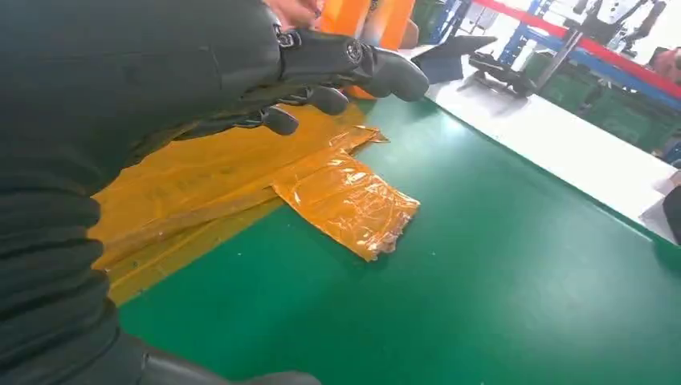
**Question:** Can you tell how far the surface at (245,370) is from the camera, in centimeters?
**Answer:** 21.9 centimeters

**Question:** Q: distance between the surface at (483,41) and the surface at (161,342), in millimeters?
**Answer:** 896 millimeters

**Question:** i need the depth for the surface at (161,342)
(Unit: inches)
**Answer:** 8.6 inches

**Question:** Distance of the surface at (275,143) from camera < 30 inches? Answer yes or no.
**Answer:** Yes

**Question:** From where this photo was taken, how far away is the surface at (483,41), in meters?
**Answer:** 0.831 meters

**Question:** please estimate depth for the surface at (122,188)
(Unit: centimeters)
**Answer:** 29.3 centimeters

